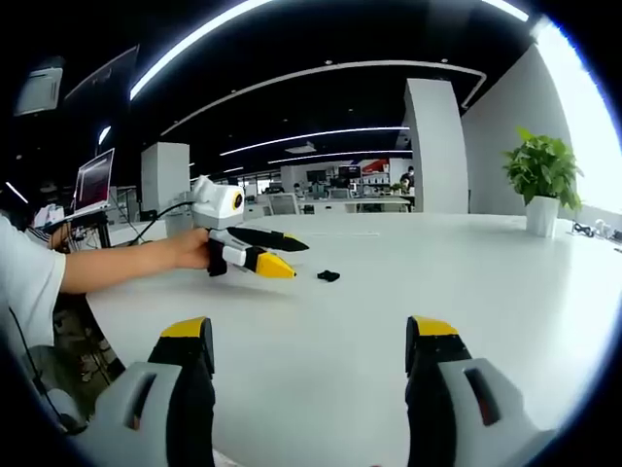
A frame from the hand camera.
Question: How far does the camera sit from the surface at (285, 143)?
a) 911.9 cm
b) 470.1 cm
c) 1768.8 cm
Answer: b

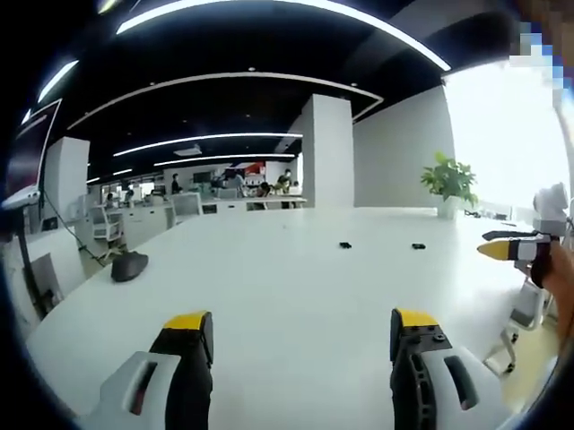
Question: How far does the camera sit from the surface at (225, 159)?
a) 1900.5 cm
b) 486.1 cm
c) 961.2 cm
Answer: b

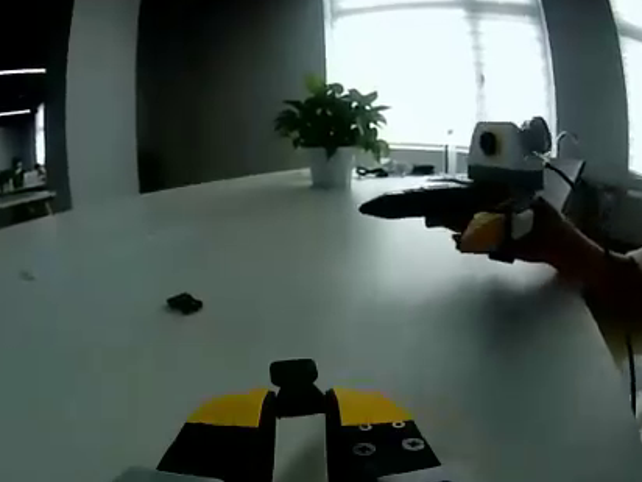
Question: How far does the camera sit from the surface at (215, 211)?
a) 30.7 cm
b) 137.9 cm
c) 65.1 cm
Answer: c

